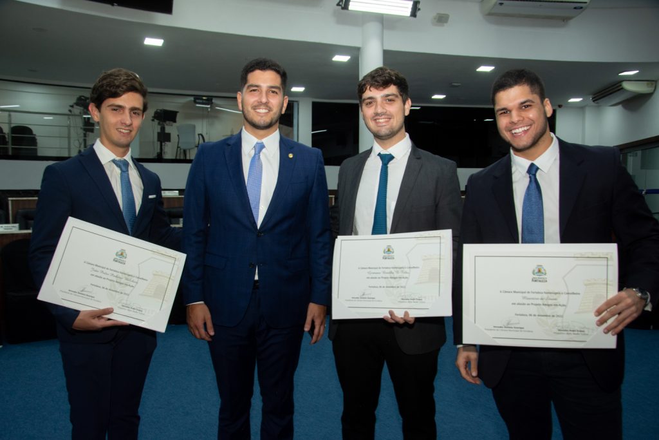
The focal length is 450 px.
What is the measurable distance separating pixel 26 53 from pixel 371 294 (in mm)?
7613

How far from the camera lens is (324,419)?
2.54 metres

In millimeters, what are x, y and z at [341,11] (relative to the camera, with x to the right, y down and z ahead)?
(159, -2776, 5969)

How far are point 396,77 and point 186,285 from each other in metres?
1.12

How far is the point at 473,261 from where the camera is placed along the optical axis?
4.21ft

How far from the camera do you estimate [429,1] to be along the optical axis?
249 inches

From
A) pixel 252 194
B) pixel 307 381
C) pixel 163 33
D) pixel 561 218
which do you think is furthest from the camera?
pixel 163 33

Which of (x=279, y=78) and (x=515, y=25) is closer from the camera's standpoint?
(x=279, y=78)

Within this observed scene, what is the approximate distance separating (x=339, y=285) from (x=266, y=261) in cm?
29

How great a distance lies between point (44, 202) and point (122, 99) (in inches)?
17.7

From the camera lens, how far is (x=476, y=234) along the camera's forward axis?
1.49 meters

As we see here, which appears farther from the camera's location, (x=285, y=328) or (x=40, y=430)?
(x=40, y=430)

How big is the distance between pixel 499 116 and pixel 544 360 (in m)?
0.77

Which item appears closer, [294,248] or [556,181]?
[556,181]

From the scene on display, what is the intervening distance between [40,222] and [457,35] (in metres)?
6.37

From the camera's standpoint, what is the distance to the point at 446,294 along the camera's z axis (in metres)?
1.44

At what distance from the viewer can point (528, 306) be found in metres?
1.24

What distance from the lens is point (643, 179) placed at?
891 centimetres

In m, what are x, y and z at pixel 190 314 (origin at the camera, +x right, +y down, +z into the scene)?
(-0.52, 0.35, 1.67)

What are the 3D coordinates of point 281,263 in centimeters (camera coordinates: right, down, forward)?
(-18, 16, 168)

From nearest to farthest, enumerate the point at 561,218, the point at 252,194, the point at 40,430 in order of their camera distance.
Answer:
the point at 561,218, the point at 252,194, the point at 40,430

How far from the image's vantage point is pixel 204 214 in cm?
171

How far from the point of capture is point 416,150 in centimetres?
174
